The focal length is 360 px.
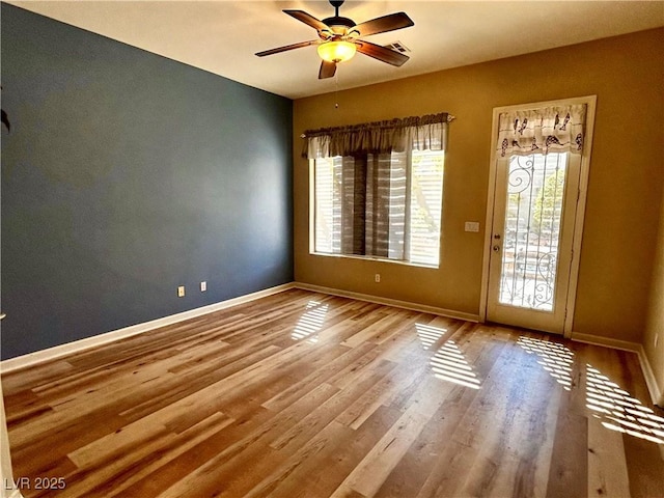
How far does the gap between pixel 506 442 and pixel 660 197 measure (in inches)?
107

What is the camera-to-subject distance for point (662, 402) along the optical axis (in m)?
2.49

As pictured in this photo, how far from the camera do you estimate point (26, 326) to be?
9.96 feet

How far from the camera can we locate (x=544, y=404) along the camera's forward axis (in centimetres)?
254

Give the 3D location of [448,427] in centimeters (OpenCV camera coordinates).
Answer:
(73, 113, 226)

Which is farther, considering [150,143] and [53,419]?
[150,143]

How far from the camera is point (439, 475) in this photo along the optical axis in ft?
6.09

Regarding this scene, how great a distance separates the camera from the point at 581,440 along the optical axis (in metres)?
2.14

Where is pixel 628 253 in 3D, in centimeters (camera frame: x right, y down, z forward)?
(280, 4, 339)

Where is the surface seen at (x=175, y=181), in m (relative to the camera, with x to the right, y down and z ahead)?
(-1.76, -0.77, 4.05)

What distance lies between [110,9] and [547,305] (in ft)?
16.1

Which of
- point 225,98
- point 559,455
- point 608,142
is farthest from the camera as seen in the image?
point 225,98

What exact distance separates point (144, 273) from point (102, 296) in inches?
18.1

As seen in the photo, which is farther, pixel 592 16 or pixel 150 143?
pixel 150 143

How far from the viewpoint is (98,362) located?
3.11 metres

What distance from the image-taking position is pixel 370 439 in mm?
2141

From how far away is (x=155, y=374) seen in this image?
2922mm

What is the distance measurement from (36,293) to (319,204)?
3.54 m

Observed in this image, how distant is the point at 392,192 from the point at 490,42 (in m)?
1.94

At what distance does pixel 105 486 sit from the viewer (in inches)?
69.5

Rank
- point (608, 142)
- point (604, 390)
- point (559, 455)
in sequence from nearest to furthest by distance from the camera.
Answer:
point (559, 455)
point (604, 390)
point (608, 142)

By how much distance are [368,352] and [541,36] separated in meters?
3.32

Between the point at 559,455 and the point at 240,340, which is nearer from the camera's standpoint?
the point at 559,455
